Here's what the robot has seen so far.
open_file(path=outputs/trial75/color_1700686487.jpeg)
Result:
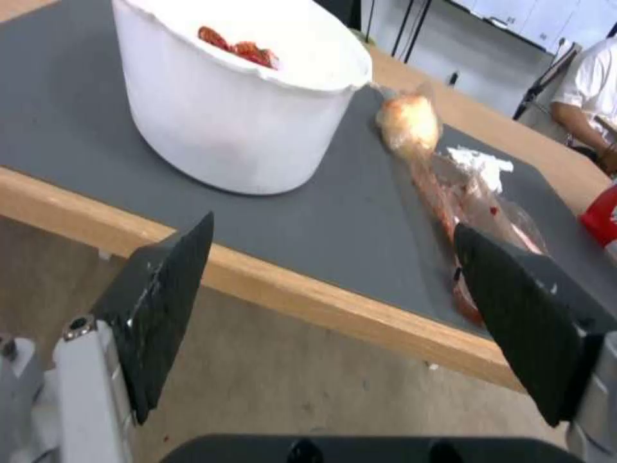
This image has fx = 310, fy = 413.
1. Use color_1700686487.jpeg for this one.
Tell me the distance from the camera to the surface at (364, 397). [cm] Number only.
105.3
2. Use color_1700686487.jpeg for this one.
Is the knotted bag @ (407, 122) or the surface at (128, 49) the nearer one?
surface at (128, 49)
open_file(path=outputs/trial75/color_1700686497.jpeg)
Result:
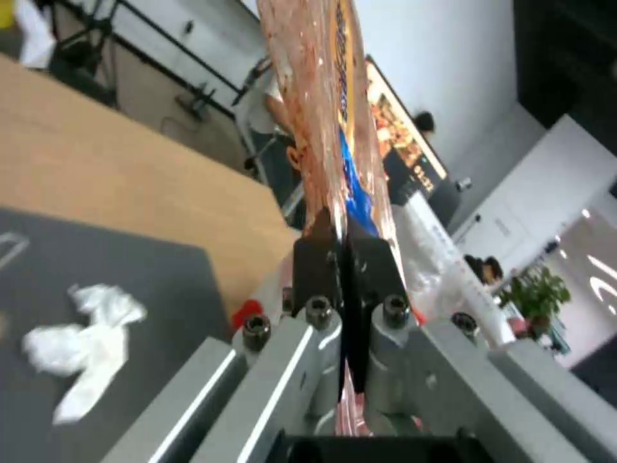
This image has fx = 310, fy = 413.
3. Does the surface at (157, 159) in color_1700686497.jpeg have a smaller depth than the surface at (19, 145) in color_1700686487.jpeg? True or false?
false
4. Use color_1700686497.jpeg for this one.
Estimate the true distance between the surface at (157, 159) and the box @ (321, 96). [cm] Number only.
62.1
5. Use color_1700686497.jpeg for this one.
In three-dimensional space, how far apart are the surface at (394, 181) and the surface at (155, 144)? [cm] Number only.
117.6
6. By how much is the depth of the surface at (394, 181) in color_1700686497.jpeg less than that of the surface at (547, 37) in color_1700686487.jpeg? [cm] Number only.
111.6
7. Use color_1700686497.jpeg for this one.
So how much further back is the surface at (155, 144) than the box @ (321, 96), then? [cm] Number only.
54.8
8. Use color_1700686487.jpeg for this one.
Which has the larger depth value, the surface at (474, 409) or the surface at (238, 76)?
surface at (474, 409)
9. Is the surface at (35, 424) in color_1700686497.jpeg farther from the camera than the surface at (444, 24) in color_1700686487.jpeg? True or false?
false
